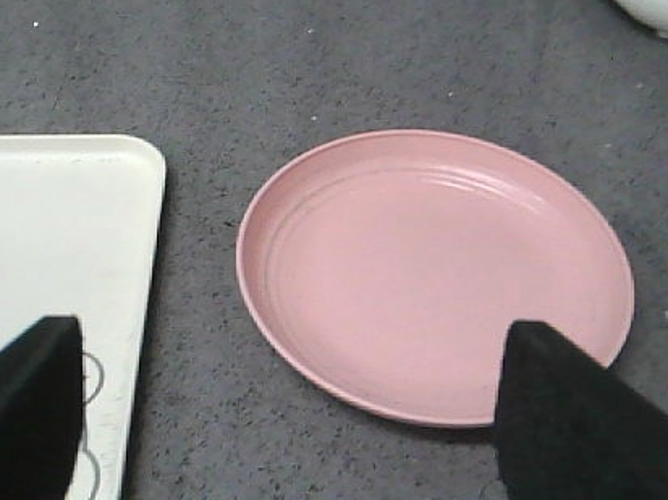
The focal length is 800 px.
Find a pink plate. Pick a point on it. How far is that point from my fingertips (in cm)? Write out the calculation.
Where the fingertips would meet: at (295, 377), depth ≈ 12.0 cm
Pink plate: at (397, 250), depth ≈ 43.8 cm
Ahead = object depth - fingertip depth = 43.8 - 12.0 = 31.8 cm
Right of the fingertips ≈ 5.6 cm
Down from the fingertips ≈ 1.0 cm
Distance = √(ahead² + right² + down²) = √(31.8² + 5.6² + 1.0²) = 32.3 cm
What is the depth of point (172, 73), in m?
0.578
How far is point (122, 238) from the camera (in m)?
0.445
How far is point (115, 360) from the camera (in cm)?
38.6
